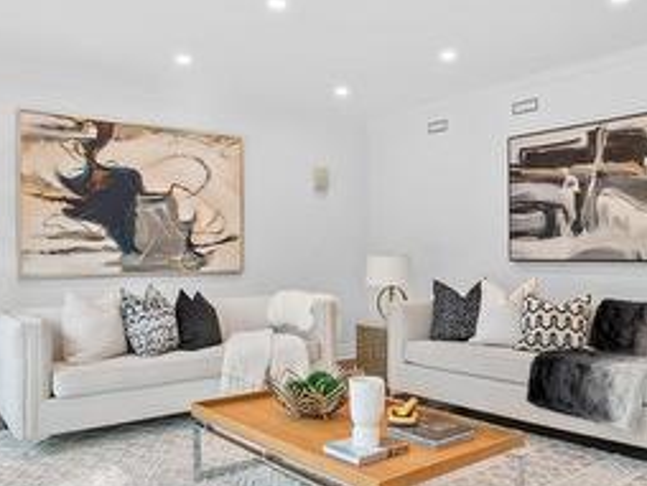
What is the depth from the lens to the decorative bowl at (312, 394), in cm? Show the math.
Opposite edges: (270, 390), (347, 390)
Physical size across the view: about 33.2 cm
Apparent size = 347 - 270 = 77 px
Focal length: about 620 px
Depth = focal length * physical size / apparent size = 620 * 33.2 / 77 = 267.3 cm
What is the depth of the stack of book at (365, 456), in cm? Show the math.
Opposite edges: (323, 447), (407, 449)
Physical size across the view: about 29.6 cm
Apparent size = sqrt((407 - 323)^2 + (449 - 447)^2) = 84 px
Depth = focal length * physical size / apparent size = 620 * 29.6 / 84 = 218.5 cm
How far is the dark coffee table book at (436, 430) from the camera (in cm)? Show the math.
Opposite edges: (388, 430), (474, 430)
Physical size across the view: about 33.7 cm
Apparent size = 474 - 388 = 86 px
Depth = focal length * physical size / apparent size = 620 * 33.7 / 86 = 243.0 cm
